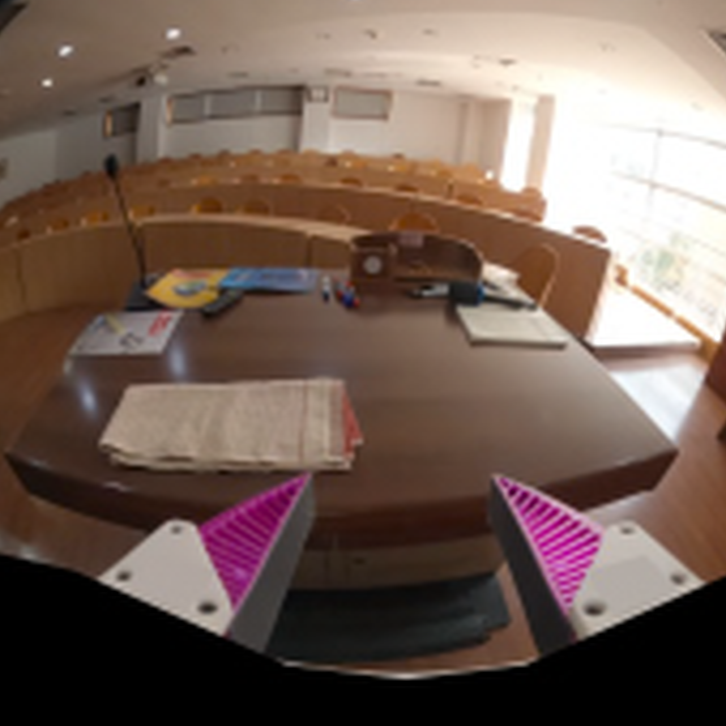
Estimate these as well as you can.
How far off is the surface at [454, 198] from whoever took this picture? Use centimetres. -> 408
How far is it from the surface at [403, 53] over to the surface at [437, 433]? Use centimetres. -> 440
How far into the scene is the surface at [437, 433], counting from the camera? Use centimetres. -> 56
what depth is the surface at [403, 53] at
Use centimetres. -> 311
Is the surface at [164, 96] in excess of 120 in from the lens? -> Yes
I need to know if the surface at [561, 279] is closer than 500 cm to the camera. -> Yes
